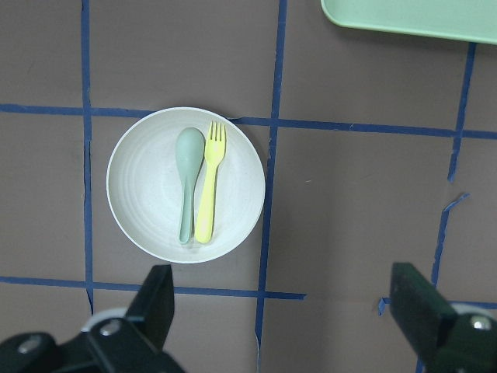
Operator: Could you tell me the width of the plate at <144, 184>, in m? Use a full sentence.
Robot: The plate at <144, 184> measures 0.198 m across.
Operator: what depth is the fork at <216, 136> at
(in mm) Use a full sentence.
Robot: The distance between the lens and the fork at <216, 136> is 455 mm.
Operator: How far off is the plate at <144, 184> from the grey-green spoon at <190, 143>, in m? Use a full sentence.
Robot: Going straight from the grey-green spoon at <190, 143> to the plate at <144, 184> covers 0.085 m.
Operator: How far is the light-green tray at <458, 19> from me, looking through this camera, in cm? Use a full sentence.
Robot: The light-green tray at <458, 19> sits 44.1 cm from the camera.
